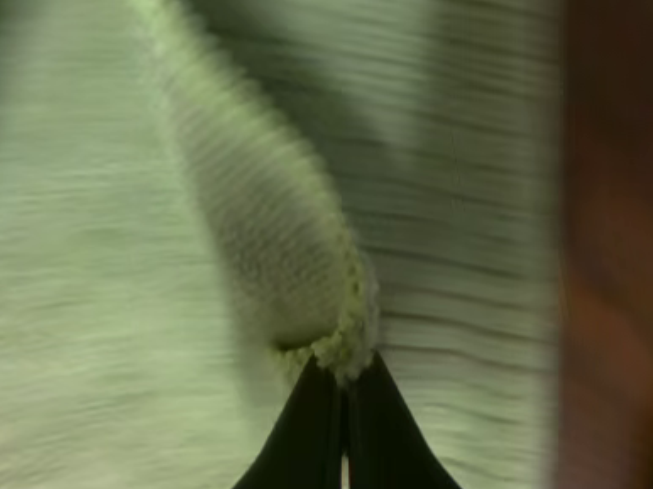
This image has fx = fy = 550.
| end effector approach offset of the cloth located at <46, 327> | 20 mm |
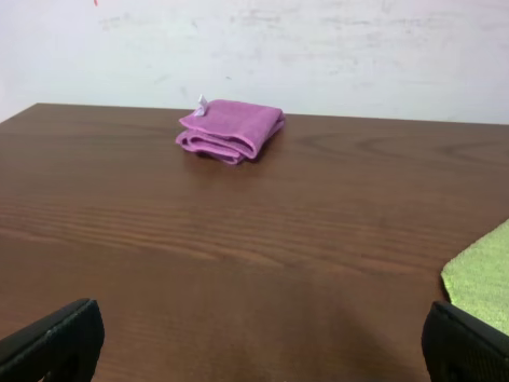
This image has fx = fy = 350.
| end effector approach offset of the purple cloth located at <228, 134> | 368 mm |
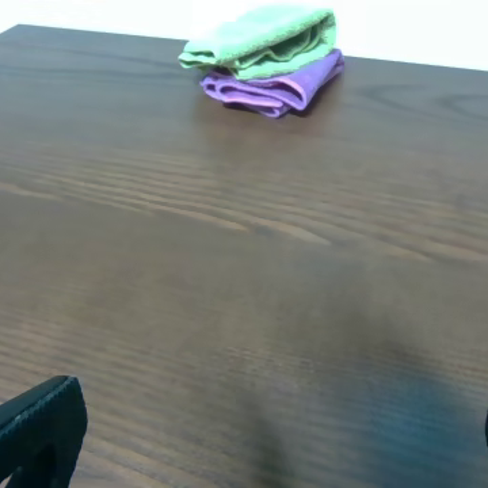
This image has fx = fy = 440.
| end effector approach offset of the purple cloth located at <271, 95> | 385 mm |
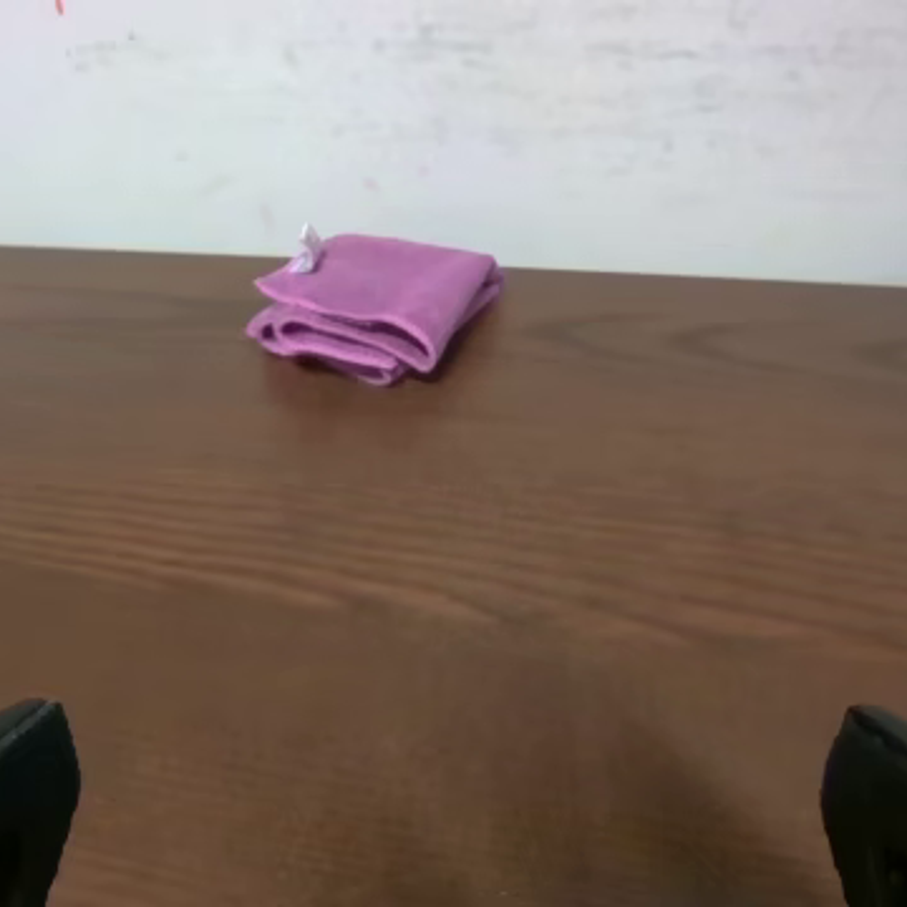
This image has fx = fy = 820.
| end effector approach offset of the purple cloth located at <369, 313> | 371 mm |
